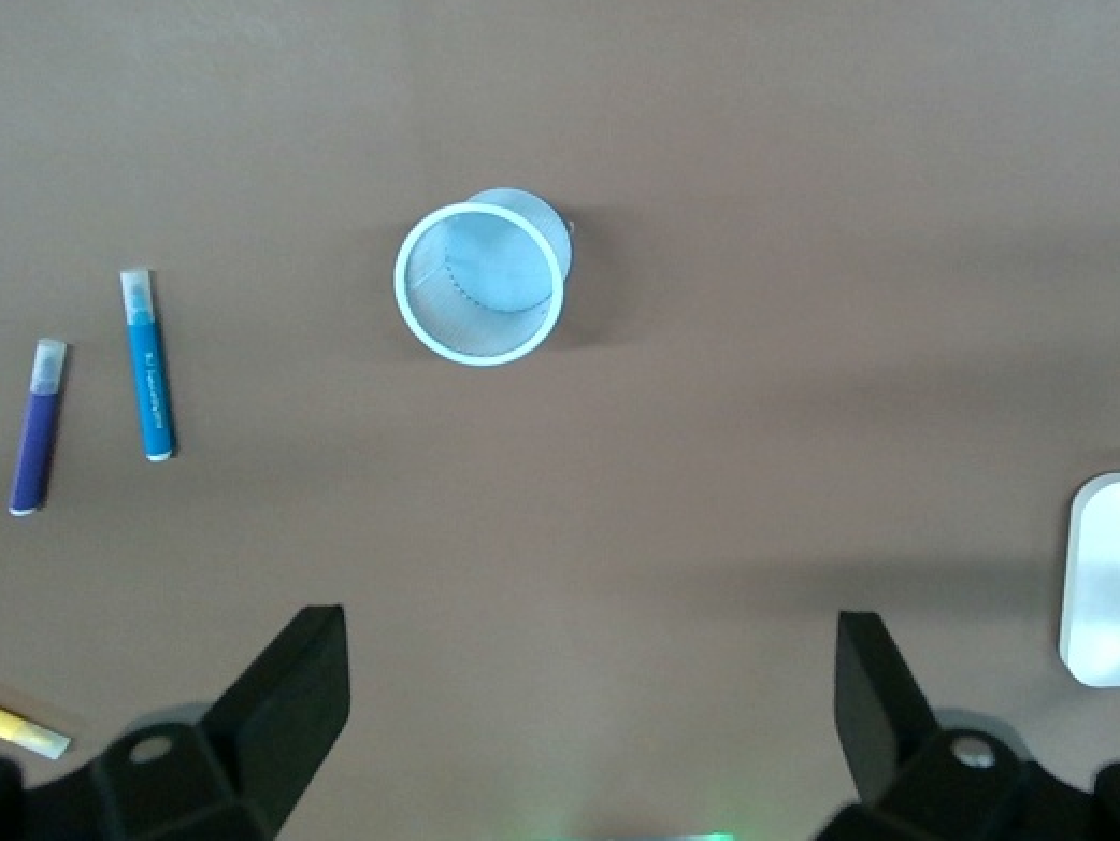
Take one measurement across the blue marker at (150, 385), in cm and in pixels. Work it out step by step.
Real span ~ 13.0 cm
Edge pixels: (134, 269), (161, 459)
Span in the image = sqrt((161 - 134)**2 + (459 - 269)**2) = 192 px
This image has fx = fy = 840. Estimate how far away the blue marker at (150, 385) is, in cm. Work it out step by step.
Depth = focal length * real span / span in the image = 840 * 13.0 / 192 = 56.9 cm
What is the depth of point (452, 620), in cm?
61.1
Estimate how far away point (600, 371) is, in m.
0.56
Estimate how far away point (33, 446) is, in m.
0.56
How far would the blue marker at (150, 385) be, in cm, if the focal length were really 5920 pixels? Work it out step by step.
Depth = focal length * real span / span in the image = 5920 * 13.0 / 192 = 400.8 cm
